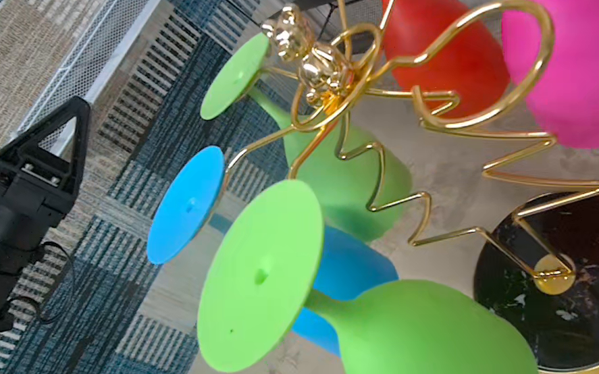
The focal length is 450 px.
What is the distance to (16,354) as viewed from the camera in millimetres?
742

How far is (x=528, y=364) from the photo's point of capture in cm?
23.5

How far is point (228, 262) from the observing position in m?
0.205

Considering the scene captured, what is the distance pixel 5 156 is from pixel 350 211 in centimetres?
28.9

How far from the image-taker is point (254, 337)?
165mm

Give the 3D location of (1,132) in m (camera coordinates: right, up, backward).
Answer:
(-0.438, 0.076, -0.703)

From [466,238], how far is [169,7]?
2.042ft

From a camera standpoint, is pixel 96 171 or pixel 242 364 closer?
pixel 242 364

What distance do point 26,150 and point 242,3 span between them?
58.2 centimetres

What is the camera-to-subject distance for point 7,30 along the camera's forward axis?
693 millimetres

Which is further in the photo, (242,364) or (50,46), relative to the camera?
(50,46)

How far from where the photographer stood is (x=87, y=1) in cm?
74.3

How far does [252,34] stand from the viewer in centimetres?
89.3

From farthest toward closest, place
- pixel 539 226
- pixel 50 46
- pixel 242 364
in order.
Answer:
pixel 50 46 → pixel 539 226 → pixel 242 364

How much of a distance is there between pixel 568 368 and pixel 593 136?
17.9 cm

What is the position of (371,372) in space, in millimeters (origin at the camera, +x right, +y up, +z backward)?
(34, -79, -208)

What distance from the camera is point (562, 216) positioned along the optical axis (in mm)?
400

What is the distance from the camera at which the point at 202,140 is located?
860 mm

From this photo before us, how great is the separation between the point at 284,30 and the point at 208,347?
0.143m

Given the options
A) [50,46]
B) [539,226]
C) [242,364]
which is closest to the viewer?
[242,364]

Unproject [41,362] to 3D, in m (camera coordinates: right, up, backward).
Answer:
(-0.410, -0.263, -0.761)

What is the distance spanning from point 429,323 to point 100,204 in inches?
27.24
